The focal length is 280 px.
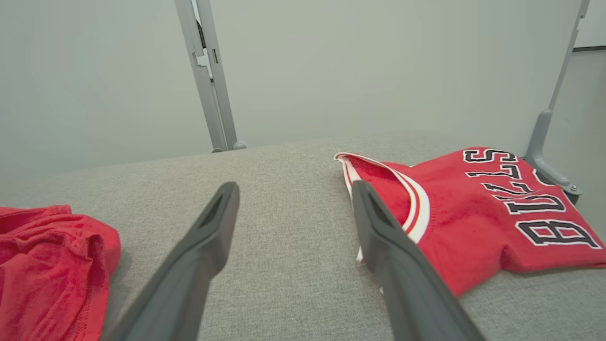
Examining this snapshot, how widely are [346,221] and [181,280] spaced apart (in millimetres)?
245

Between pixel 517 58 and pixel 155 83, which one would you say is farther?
pixel 517 58

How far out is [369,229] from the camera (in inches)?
3.41

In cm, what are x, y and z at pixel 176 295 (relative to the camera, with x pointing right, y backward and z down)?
(-3.0, -6.4, 2.9)

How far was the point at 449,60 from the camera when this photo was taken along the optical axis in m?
0.78

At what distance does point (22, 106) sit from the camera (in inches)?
26.99

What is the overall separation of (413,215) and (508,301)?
93 mm

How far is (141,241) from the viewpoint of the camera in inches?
11.29

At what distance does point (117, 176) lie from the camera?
0.43m

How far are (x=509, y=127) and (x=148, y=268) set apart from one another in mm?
1047

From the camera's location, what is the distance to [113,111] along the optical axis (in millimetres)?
727

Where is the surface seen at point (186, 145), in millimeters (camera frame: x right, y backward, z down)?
(-336, -801, -72)

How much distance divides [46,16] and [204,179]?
63.4 cm

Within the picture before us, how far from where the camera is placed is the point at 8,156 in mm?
742

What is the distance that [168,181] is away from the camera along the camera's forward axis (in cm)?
39.6

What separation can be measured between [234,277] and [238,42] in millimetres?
625

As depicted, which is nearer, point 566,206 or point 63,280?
point 63,280

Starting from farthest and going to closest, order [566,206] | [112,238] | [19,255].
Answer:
[566,206]
[112,238]
[19,255]

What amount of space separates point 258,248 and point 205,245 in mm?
202

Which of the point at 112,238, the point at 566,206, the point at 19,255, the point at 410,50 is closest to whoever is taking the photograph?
the point at 19,255

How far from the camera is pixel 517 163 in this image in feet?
1.13

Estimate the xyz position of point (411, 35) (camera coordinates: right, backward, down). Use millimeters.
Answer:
(280, -743, -349)

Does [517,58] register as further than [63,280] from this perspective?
Yes
